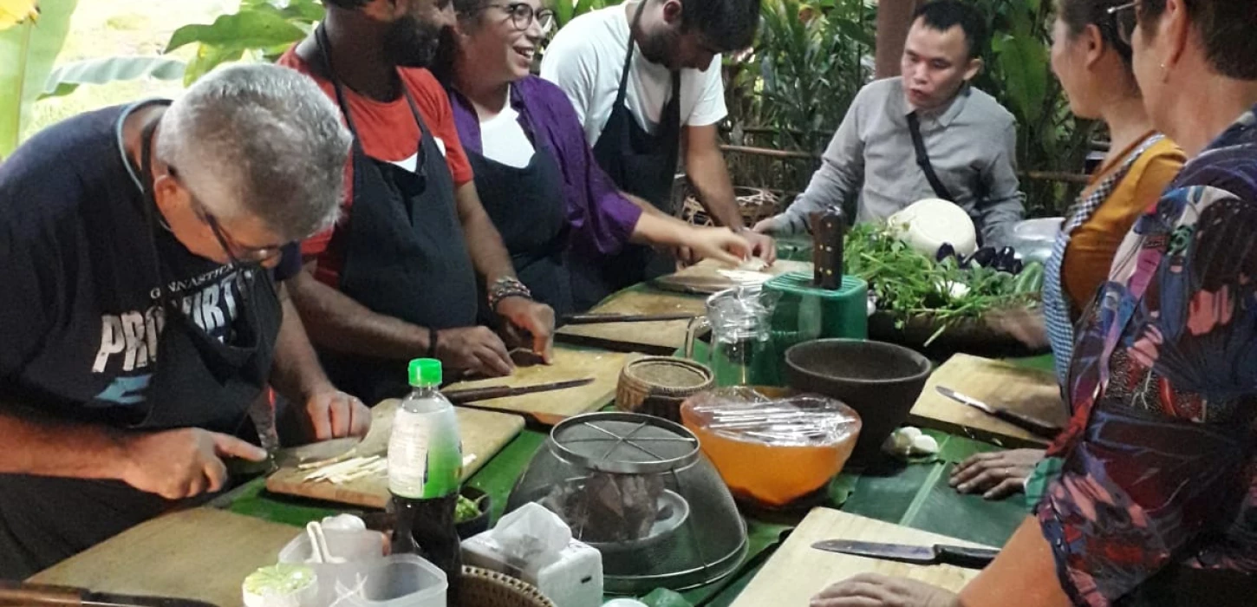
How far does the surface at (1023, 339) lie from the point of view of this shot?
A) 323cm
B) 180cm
A
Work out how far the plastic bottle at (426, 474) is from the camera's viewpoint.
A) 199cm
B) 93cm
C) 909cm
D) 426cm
A
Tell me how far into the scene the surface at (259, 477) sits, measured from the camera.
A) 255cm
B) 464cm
A
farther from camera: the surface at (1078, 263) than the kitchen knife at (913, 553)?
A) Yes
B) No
A
